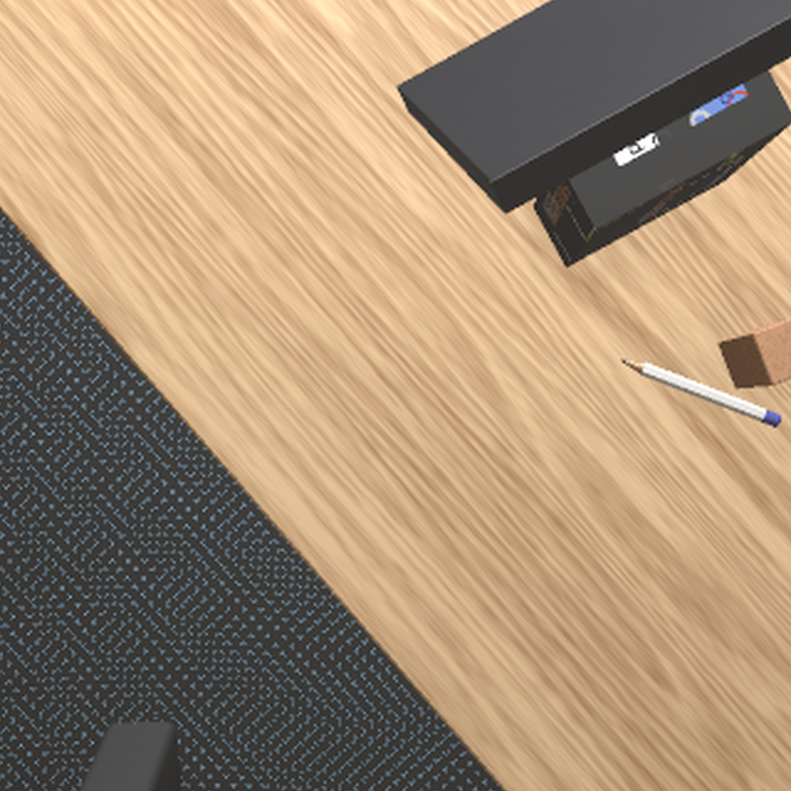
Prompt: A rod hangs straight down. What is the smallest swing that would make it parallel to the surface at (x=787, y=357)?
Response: 90 degrees

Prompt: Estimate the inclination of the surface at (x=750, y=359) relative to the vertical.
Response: 1 degree

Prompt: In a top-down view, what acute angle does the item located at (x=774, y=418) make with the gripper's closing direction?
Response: 21 degrees

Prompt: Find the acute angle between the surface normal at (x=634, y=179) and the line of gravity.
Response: 0 degrees

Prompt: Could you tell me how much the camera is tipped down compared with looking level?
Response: 86 degrees

